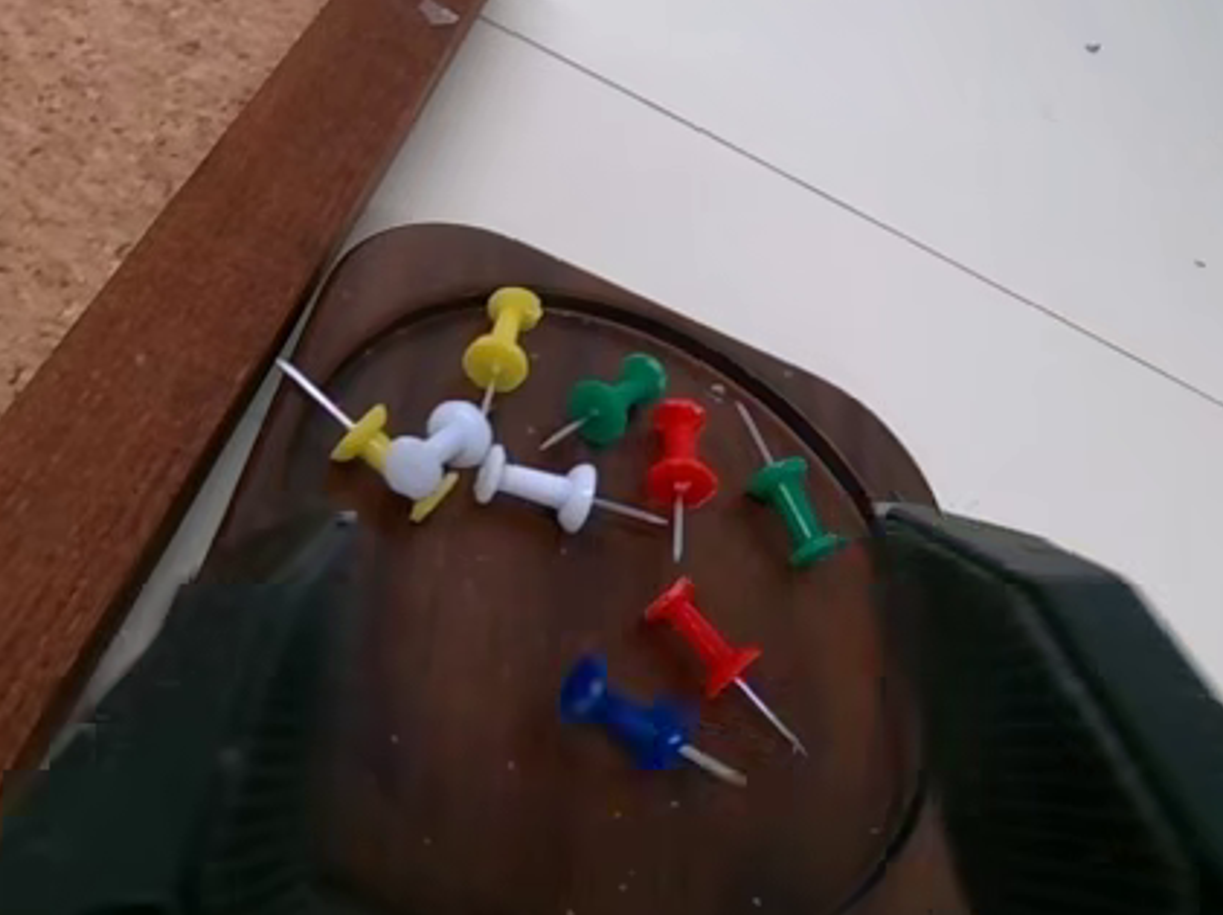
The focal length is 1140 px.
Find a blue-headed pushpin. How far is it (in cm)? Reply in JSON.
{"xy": [652, 733], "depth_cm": 12.1}
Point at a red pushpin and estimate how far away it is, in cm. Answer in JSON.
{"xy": [678, 480], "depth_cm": 14.6}
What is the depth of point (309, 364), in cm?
12.7
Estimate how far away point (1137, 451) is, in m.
0.212
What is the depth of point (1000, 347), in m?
0.214
